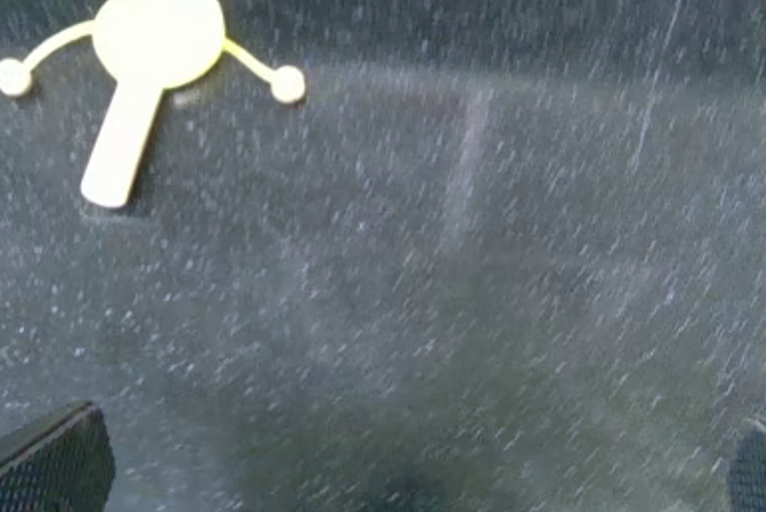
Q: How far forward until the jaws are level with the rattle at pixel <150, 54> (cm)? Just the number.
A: 16.0
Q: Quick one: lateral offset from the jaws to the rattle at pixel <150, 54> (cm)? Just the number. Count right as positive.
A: -10.1
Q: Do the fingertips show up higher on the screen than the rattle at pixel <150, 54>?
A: no
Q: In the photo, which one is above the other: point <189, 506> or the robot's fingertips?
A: the robot's fingertips
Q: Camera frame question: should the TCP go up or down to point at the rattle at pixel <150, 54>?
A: up
